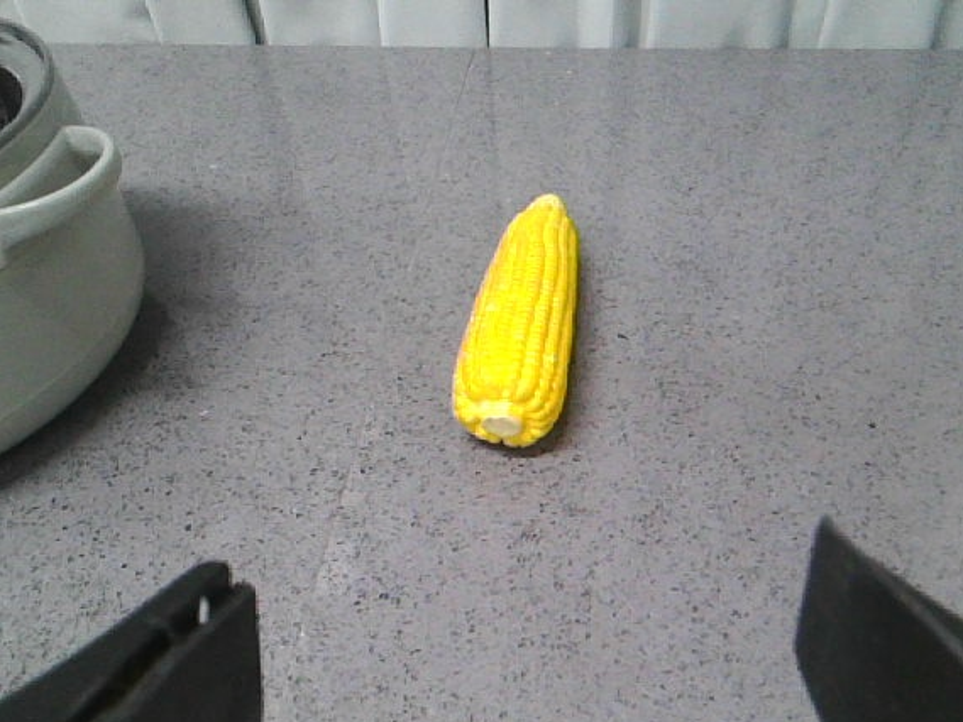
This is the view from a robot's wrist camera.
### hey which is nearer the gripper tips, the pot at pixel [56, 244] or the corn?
corn

